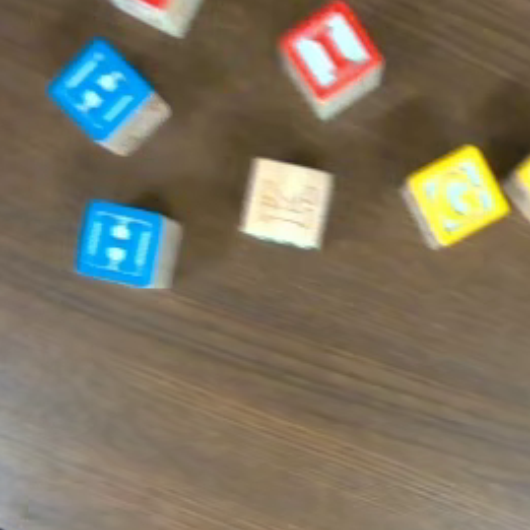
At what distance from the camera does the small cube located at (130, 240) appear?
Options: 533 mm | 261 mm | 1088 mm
261 mm

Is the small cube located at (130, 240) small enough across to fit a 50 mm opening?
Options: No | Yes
Yes

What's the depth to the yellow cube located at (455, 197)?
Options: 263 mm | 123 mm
263 mm

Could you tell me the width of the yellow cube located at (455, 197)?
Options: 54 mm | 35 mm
35 mm

